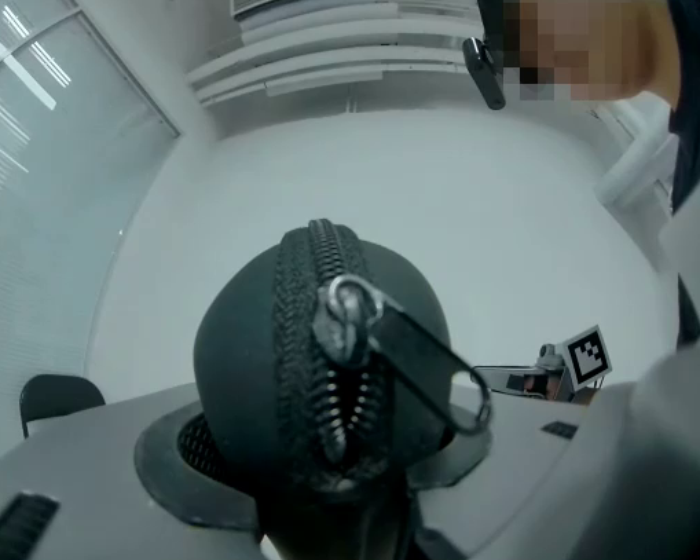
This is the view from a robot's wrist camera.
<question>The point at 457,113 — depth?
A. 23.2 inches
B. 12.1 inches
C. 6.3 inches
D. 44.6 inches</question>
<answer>D. 44.6 inches</answer>
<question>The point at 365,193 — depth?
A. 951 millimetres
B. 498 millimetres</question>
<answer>A. 951 millimetres</answer>
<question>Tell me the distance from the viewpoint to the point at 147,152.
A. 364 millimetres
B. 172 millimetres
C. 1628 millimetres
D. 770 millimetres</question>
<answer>D. 770 millimetres</answer>
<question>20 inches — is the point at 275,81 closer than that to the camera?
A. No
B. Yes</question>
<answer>A. No</answer>
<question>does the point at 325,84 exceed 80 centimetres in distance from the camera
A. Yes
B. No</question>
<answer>A. Yes</answer>
